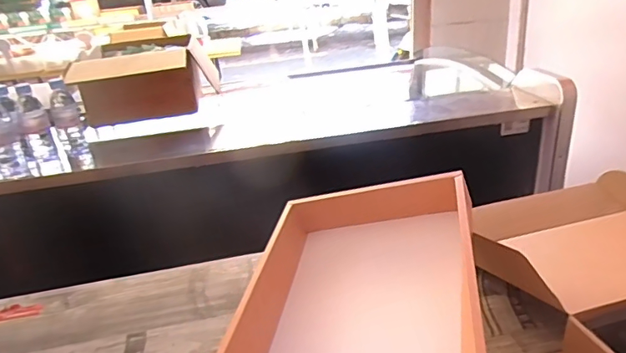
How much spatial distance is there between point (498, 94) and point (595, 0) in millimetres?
704

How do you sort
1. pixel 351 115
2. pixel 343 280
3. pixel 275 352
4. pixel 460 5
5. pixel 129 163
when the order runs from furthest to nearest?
1. pixel 351 115
2. pixel 460 5
3. pixel 129 163
4. pixel 343 280
5. pixel 275 352

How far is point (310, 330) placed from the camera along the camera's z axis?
0.574 m

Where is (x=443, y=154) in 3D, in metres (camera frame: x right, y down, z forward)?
(0.367, -0.062, 1.324)

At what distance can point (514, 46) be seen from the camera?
2.188m

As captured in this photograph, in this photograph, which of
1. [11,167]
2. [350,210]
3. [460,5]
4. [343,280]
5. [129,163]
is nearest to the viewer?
[343,280]

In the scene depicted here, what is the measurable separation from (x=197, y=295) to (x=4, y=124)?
27.07 inches

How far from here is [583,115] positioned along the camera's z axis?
1738mm

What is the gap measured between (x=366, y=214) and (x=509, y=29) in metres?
1.849

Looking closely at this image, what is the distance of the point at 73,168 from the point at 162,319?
2.128ft

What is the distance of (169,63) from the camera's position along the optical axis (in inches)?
52.06

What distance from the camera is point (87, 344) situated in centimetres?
67.6

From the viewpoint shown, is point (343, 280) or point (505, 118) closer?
point (343, 280)

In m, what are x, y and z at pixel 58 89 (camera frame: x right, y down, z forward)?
(-0.629, -0.213, 1.164)

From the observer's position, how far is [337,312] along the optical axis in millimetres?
585

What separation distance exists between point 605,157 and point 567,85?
2.084ft

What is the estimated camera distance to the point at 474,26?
7.516 feet

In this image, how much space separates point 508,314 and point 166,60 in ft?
3.552

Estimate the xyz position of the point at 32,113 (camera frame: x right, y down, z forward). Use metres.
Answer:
(-0.680, -0.153, 1.142)

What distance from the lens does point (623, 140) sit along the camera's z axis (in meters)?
1.618

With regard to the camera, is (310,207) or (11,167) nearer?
(310,207)

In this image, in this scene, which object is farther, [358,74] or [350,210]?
[358,74]

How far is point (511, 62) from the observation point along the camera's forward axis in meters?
2.231
